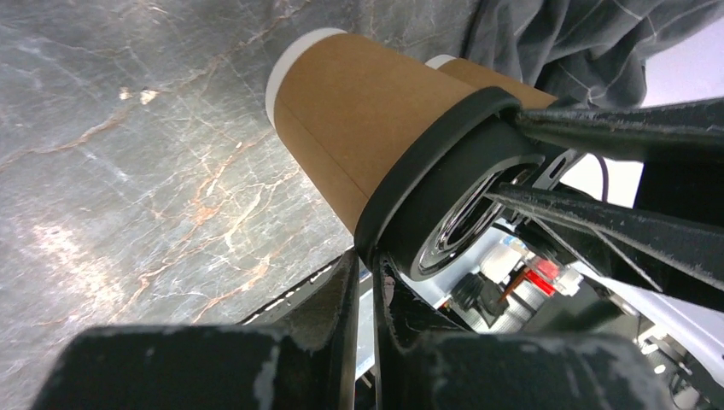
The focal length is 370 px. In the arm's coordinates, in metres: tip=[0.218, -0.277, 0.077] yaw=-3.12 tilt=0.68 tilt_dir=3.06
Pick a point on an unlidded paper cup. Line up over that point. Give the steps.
Unlidded paper cup: at (486, 76)
Where the gripper would land: (259, 139)
Error right in the image ≈ 0.138 m
Error up in the image ≈ -0.006 m (as if seen from straight overhead; perspective puts the point's pixel above the landing spot)
Image right, in the arm's axes = (cos(yaw), sin(yaw)) = (cos(-3.12), sin(-3.12)) = (-1.000, -0.022)
Image up, in the arm's axes = (-sin(yaw), cos(yaw)) = (0.022, -1.000)
Move = error right * image right + error up * image up = 0.138 * (-1.000, -0.022) + (-0.006) * (0.022, -1.000) = (-0.138, 0.003) m
New position = tip + move = (0.218, -0.277) + (-0.138, 0.003) = (0.080, -0.274) m
Distance to move = sqrt((-0.138)^2 + 0.003^2) = 0.138 m
Lined up already (within 0.02 m)? 0.138 >= 0.02, so no
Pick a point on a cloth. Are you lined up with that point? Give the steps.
Cloth: at (574, 47)
Where the gripper would land: (259, 139)
Error right in the image ≈ 0.251 m
Error up in the image ≈ -0.029 m (as if seen from straight overhead; perspective puts the point's pixel above the landing spot)
Image right, in the arm's axes = (cos(yaw), sin(yaw)) = (cos(-3.12), sin(-3.12)) = (-1.000, -0.022)
Image up, in the arm's axes = (-sin(yaw), cos(yaw)) = (0.022, -1.000)
Move = error right * image right + error up * image up = 0.251 * (-1.000, -0.022) + (-0.029) * (0.022, -1.000) = (-0.252, 0.023) m
New position = tip + move = (0.218, -0.277) + (-0.252, 0.023) = (-0.034, -0.254) m
Distance to move = sqrt((-0.252)^2 + 0.023^2) = 0.253 m
Lined up (within 0.02 m)? 0.253 >= 0.02, so no
